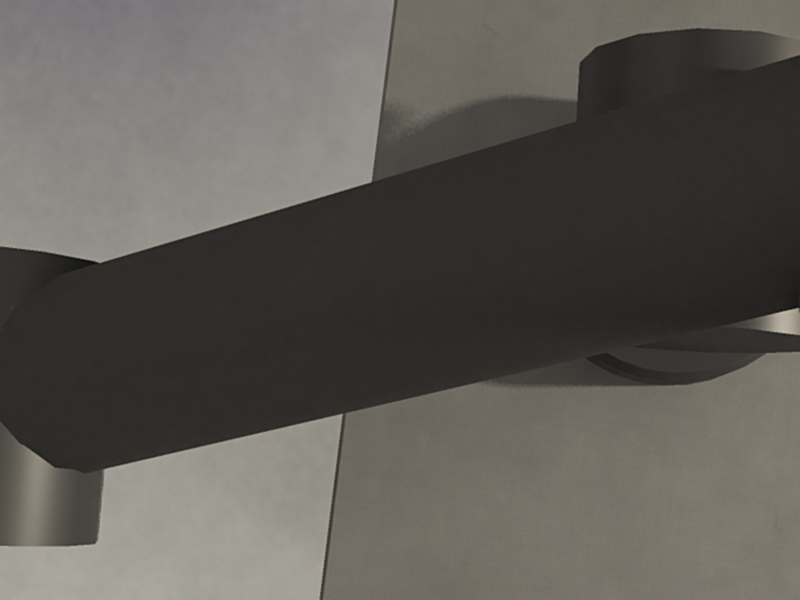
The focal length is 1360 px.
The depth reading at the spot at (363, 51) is 1.55 m.
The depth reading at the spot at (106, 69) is 1.57 m.
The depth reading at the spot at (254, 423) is 0.49 m.
